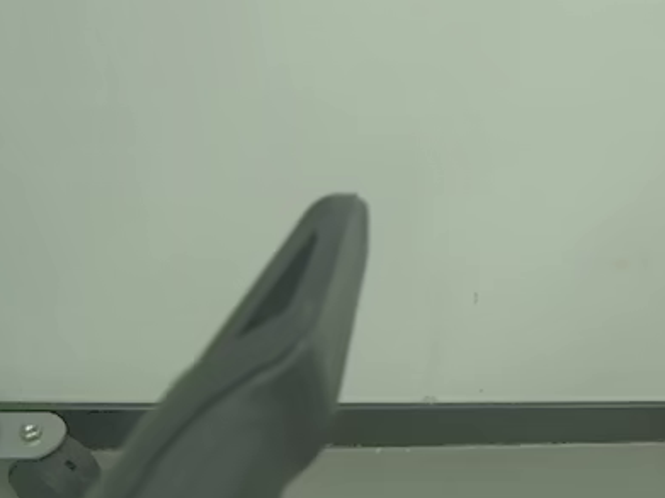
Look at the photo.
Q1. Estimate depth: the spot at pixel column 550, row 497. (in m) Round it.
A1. ~0.75m

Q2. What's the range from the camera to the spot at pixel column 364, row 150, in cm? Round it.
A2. ~62cm

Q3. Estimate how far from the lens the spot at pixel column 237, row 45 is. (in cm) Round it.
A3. ~58cm

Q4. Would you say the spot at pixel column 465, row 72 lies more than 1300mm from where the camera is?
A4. nope

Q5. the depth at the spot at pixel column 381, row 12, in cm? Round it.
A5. ~56cm

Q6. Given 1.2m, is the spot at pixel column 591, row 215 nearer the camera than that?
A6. yep

